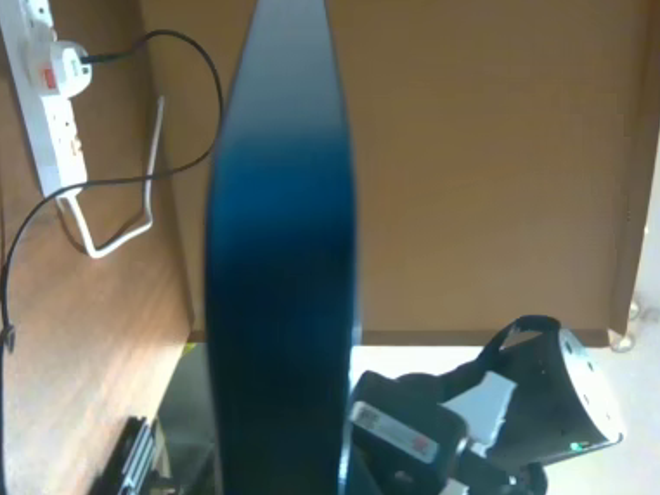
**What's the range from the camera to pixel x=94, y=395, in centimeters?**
~64.2 centimeters

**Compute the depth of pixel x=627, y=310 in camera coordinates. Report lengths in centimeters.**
~99.7 centimeters

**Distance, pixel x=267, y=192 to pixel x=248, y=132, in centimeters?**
~1.0 centimeters

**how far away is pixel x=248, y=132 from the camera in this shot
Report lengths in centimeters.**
~6.3 centimeters

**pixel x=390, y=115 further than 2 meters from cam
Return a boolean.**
false

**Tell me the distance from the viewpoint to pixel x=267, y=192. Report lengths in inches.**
~2.2 inches

